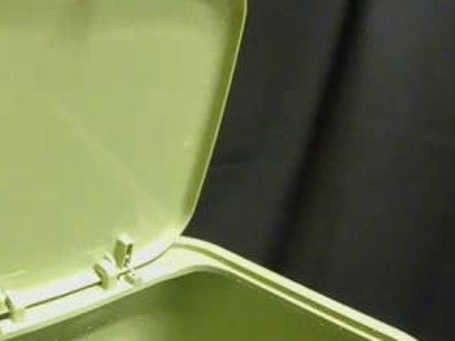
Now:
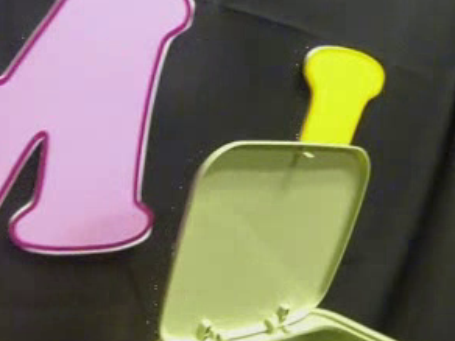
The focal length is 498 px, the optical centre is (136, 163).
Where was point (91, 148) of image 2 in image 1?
out of view
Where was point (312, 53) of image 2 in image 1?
out of view
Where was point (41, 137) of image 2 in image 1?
out of view
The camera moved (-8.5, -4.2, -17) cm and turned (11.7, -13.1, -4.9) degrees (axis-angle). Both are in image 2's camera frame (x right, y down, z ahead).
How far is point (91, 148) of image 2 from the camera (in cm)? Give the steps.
In image 1: out of view, so can't triangulate
Estimated depth ~ 43.2 cm
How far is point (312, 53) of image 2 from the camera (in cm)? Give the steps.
In image 1: out of view, so can't triangulate
Estimated depth ~ 54.1 cm
